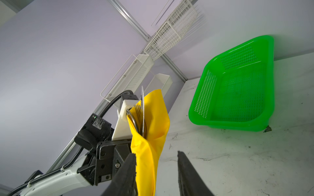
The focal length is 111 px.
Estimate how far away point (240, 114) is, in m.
0.407
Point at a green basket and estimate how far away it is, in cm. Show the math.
Pixel: (238, 93)
Endpoints: (200, 78), (274, 84)
Span in the image = sqrt((274 - 200)**2 + (84 - 78)**2) = 74 px
True span ~ 28.4 cm
Distance from the camera = focal length * true span / span in the image = 111 * 28.4 / 74 = 42.6 cm
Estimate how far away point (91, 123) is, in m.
0.246
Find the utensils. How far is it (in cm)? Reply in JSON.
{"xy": [141, 111], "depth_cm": 15.5}
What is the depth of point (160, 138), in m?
0.138
